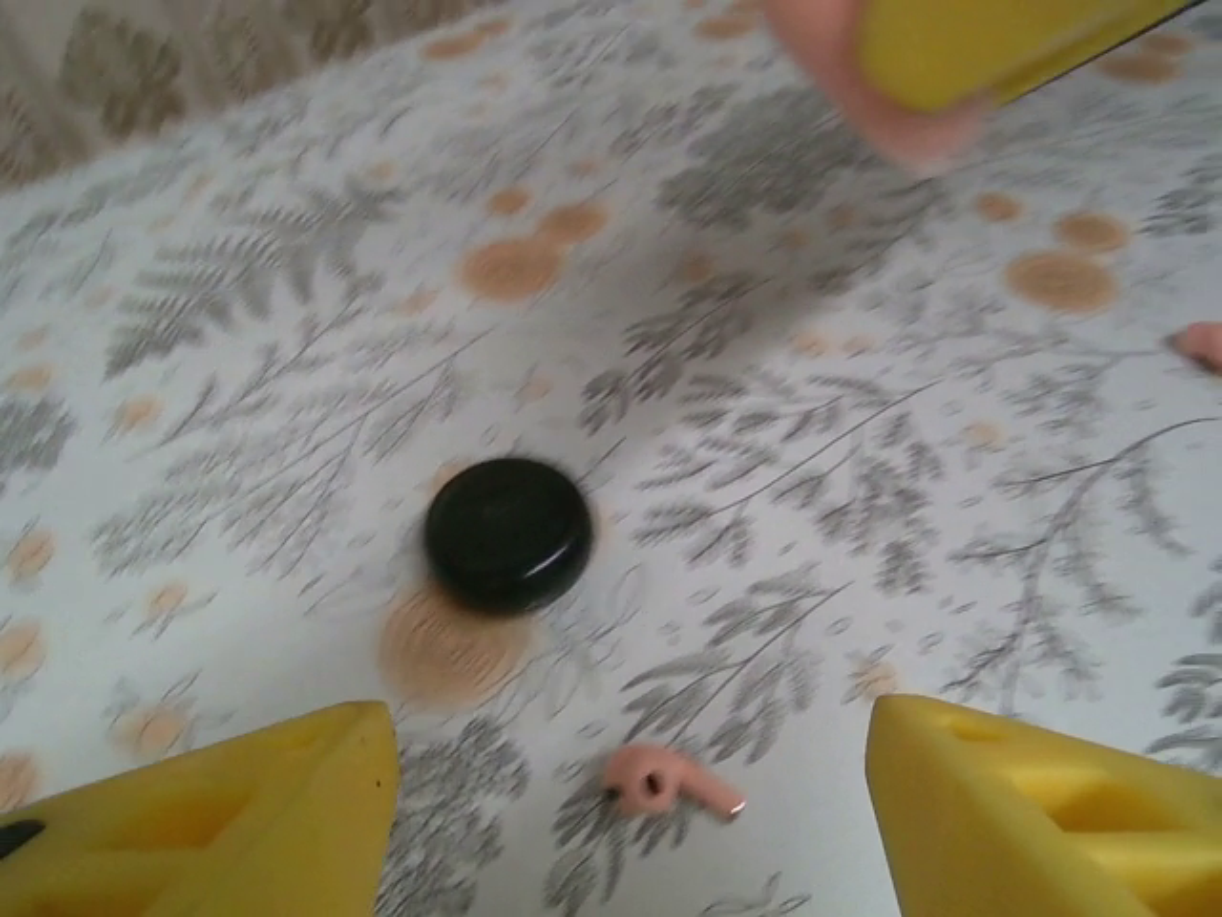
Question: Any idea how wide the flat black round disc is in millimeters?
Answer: 46

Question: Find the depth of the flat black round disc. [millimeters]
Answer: 200

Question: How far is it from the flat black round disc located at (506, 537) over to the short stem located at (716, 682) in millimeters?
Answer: 67

